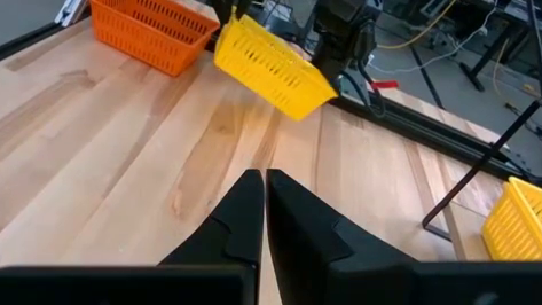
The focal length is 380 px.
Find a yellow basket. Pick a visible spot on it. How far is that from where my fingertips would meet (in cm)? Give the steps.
Where the fingertips would meet: pixel (272, 192), depth ≈ 10.9 cm
Yellow basket: pixel (257, 59), depth ≈ 43.6 cm
Ahead = object depth − fingertip depth = 43.6 − 10.9 = 32.7 cm
Right of the fingertips ≈ 1.4 cm
Down from the fingertips ≈ -9.8 cm
Distance = √(ahead² + right² + down²) = √(32.7² + 1.4² + (-9.8)²) = 34.2 cm
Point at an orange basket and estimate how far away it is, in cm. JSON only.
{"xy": [152, 29], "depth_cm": 46.1}
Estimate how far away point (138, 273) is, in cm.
3.5
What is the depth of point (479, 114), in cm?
308.3
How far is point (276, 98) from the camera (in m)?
0.458
